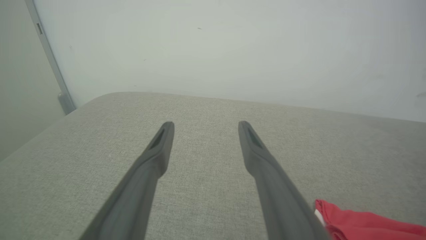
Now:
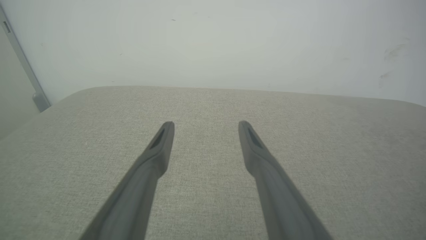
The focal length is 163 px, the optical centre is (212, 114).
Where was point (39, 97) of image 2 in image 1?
[64, 97]
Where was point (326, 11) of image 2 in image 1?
[360, 24]
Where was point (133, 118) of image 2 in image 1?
[157, 130]
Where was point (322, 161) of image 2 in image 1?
[363, 196]
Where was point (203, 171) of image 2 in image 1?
[231, 198]
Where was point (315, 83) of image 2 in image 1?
[343, 99]
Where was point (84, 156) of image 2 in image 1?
[108, 170]
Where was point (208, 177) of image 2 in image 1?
[237, 207]
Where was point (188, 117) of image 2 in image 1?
[213, 133]
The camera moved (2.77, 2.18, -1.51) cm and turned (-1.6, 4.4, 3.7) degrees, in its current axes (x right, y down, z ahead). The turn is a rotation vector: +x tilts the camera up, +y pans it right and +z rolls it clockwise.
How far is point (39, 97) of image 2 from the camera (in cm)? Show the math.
Match in image 1: (64, 97)
Lens distortion: too large to triangulate
Estimated depth ≈ 74.8 cm
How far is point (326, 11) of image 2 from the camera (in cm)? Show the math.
Match in image 1: (360, 24)
Lens distortion: too large to triangulate
Estimated depth ≈ 53.1 cm
